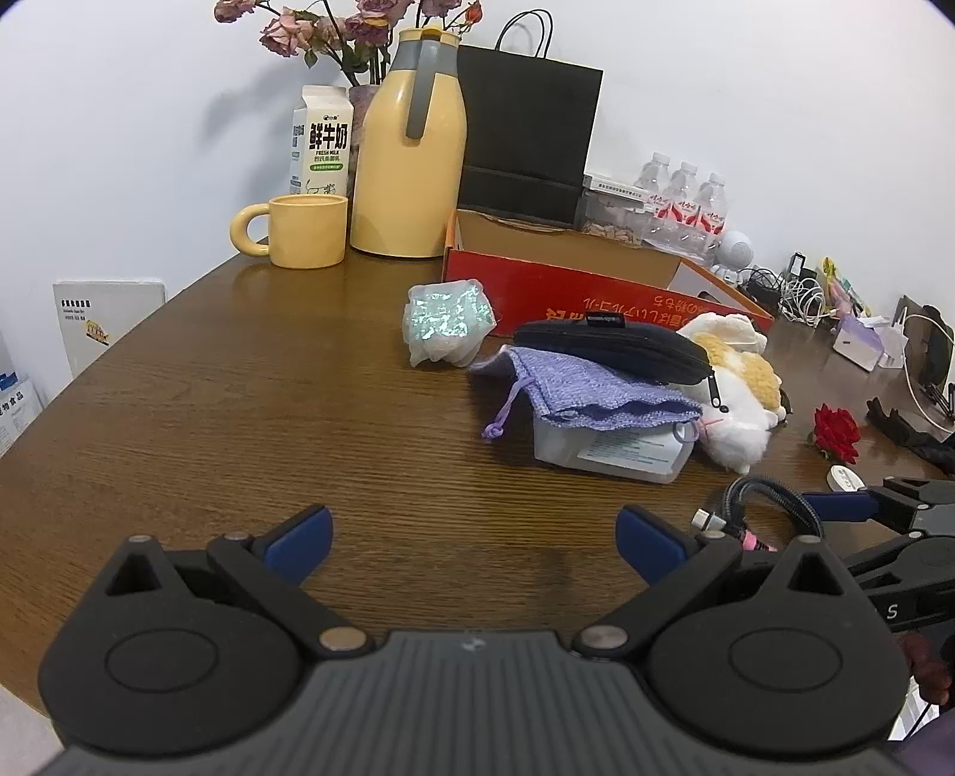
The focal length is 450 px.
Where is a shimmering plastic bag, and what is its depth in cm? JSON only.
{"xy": [449, 319], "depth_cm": 28.5}
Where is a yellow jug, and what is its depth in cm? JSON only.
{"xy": [416, 122], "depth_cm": 43.3}
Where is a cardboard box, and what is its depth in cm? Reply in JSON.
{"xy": [535, 273], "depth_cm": 34.1}
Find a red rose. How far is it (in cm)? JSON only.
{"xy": [837, 432], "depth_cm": 28.8}
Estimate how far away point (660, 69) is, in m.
0.597
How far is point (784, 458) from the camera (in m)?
0.285
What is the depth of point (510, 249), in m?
0.549
